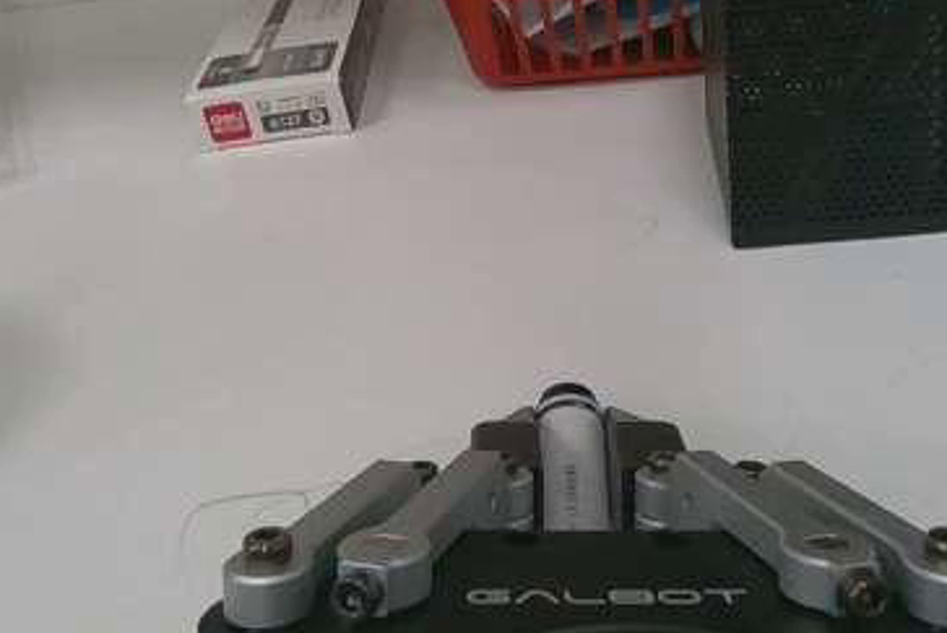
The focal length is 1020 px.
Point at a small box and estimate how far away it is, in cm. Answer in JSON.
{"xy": [282, 76], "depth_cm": 36.4}
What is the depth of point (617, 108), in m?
0.35
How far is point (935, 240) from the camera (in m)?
0.27
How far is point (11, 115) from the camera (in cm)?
41.8
